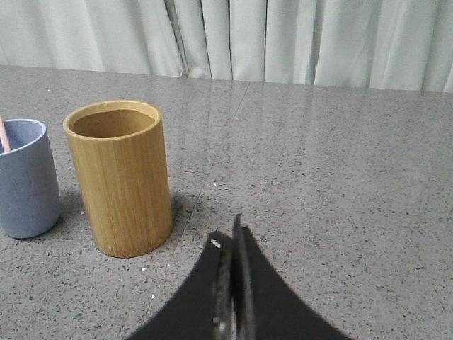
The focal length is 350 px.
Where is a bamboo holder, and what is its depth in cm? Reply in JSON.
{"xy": [114, 176], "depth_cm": 29.0}
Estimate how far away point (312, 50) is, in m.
0.733
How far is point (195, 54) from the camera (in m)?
0.772
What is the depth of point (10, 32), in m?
0.840
